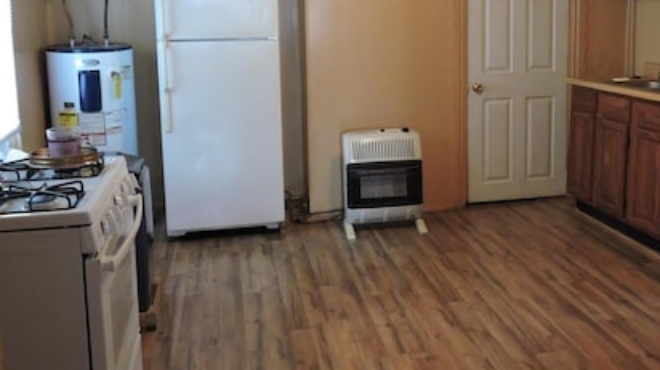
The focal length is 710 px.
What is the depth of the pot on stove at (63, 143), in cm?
242.8
